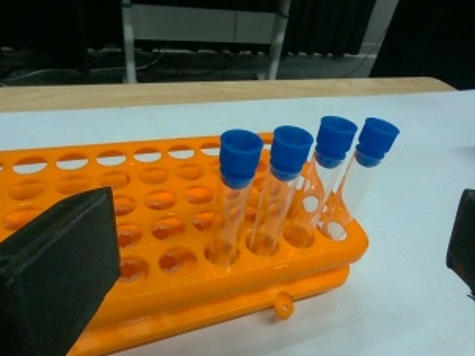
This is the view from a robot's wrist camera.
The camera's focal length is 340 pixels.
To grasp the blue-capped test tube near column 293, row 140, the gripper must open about 0.014 m.
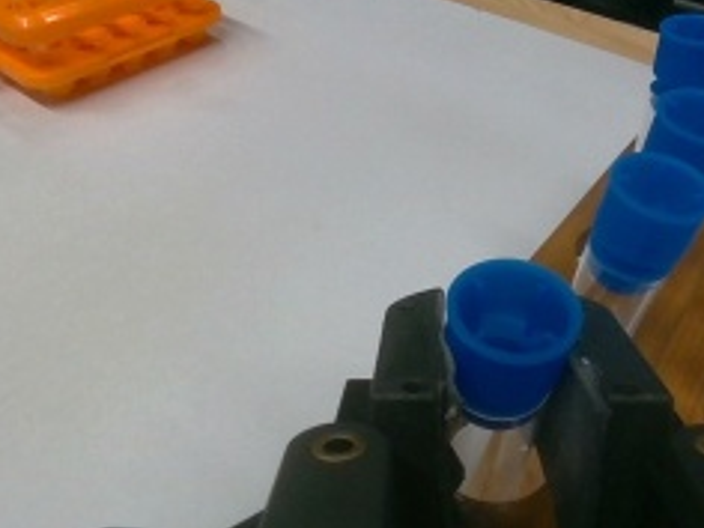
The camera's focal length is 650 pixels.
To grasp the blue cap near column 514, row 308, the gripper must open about 0.017 m.
